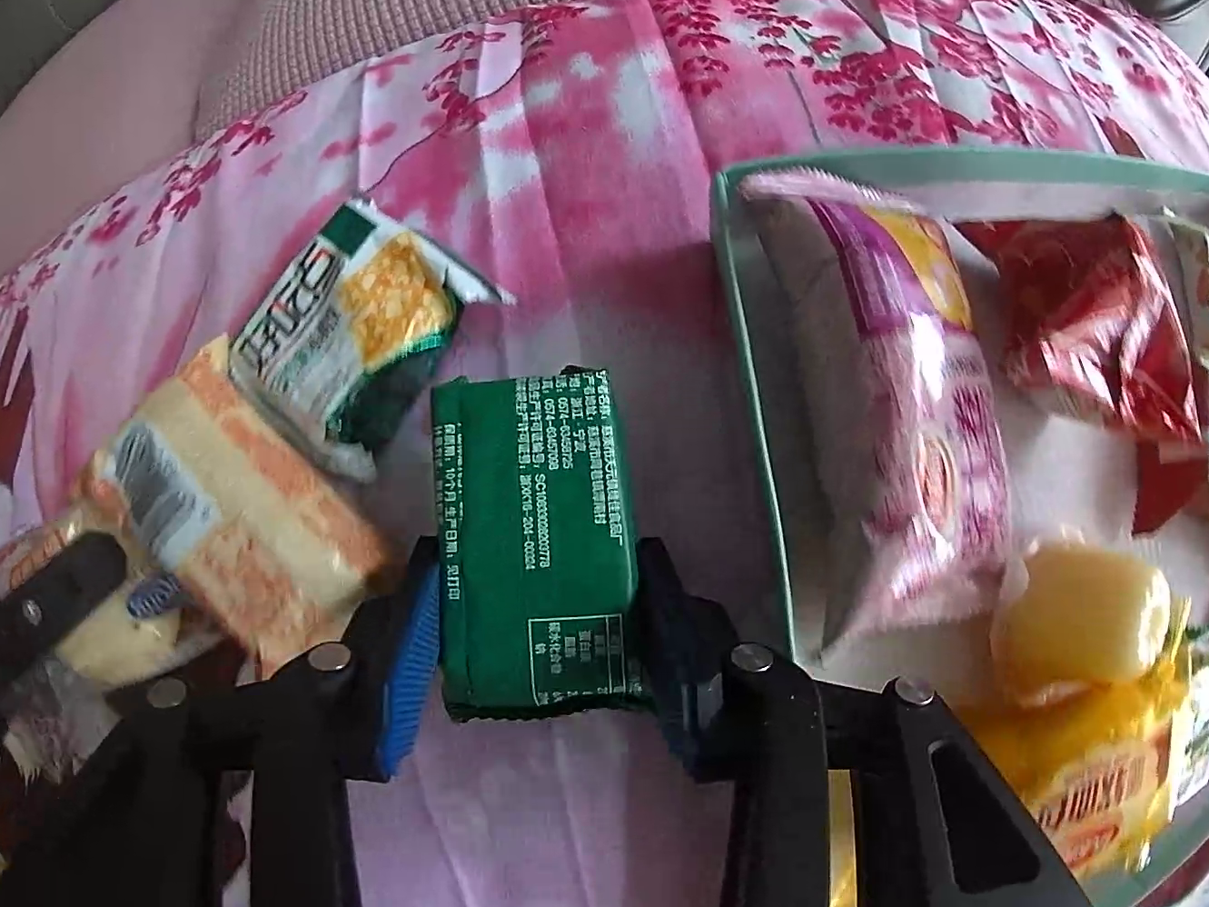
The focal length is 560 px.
### In the picture, would the shallow mint-green rimmed tray located at (944, 173) be moved right or left to get to the pink cherry-blossom printed cloth located at (556, 144)?
left

### To place the shallow mint-green rimmed tray located at (944, 173) at the dark-green foil snack packet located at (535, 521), which direction across the image would it travel, left or right?
left

### Which direction in the image, down or up, should the pink cherry-blossom printed cloth located at (556, 144) be moved toward the dark-green foil snack packet?
down

